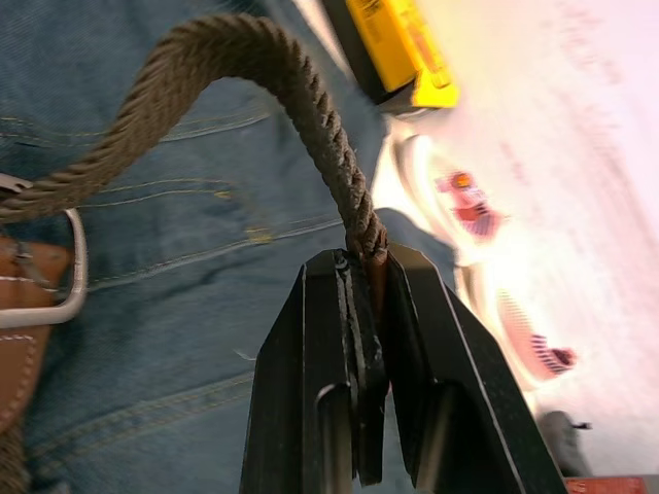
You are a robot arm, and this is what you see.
(1) i need the depth for the buckle at (67, 276)
In centimetres, please. A rough figure will do. Number only.
Solution: 15
(2) Between point (176, 175) and point (553, 297), which is at greater depth?
Solution: point (553, 297)
(3) I want to know how far point (296, 289) is from the camera. In centimetres, please. A rough figure will do. Number only.
Solution: 7
(4) Taking 59 centimetres as the threshold, is point (236, 164) beyond it from the camera?
Solution: no
(5) How far would I have to move to get from the buckle at (67, 276) to point (578, 148) in a straight line, in centimetres? A rough figure will do. Number only.
Solution: 57
(6) depth from camera for point (500, 118)
In centimetres, please. A rough figure will do. Number only.
Solution: 56
(7) how far away is point (506, 89) from point (553, 297)
In centimetres, please. A rough figure will do. Number only.
Solution: 29
